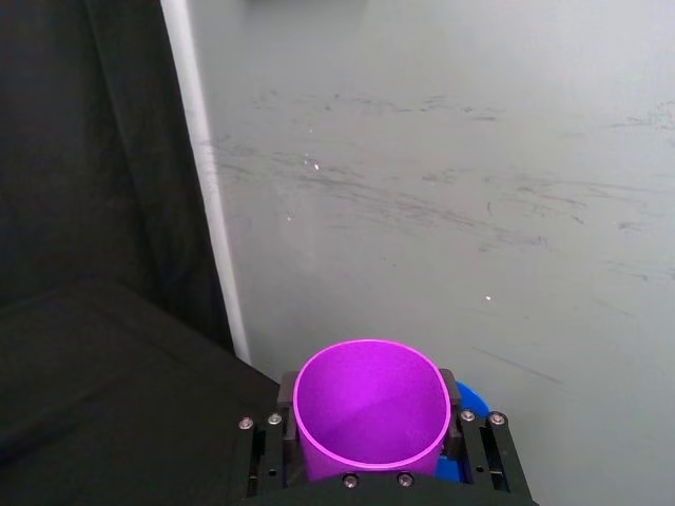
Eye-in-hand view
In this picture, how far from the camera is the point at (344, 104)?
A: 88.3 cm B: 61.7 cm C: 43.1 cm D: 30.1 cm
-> B
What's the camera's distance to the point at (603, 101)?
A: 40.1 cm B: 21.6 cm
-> A
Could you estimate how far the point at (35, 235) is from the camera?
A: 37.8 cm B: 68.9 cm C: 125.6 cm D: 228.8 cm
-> B
